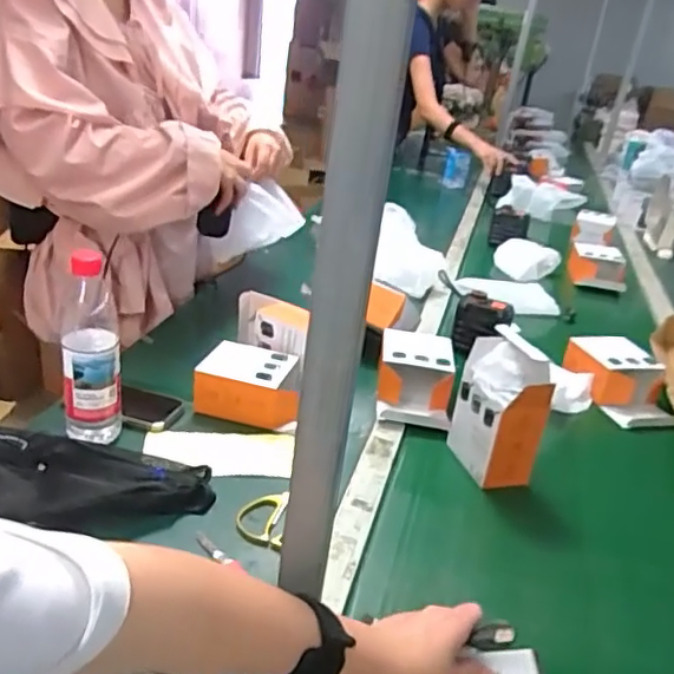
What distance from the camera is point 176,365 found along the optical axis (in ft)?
3.472

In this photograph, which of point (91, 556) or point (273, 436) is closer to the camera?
point (91, 556)

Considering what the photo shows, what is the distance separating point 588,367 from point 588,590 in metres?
0.460

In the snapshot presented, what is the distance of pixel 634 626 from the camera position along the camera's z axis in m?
0.637

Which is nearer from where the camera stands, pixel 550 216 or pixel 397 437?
pixel 397 437

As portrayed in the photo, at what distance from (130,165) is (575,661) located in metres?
0.813

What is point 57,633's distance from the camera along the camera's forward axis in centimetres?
26.1

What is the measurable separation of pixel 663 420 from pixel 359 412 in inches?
17.70

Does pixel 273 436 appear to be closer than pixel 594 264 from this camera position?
Yes

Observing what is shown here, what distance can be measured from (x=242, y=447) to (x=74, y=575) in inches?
22.67

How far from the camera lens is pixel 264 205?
1154mm

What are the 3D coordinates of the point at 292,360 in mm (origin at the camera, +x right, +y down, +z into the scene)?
(-61, 33, 928)

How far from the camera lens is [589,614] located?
648 mm

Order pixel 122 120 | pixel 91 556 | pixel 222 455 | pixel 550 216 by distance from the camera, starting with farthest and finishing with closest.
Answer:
pixel 550 216, pixel 122 120, pixel 222 455, pixel 91 556

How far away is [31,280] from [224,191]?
15.53 inches

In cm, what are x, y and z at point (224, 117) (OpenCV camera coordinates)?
(-21.0, -40.7, 129.2)

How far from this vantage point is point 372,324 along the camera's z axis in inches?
42.06

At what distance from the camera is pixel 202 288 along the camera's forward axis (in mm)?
1330

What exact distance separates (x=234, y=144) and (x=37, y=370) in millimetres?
1411

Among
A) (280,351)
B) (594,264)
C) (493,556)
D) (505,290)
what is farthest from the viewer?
(594,264)

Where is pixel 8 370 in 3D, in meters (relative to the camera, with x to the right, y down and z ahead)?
(-1.104, 0.111, 2.242)

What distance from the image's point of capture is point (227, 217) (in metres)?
1.161

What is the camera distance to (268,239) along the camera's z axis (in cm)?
119.0
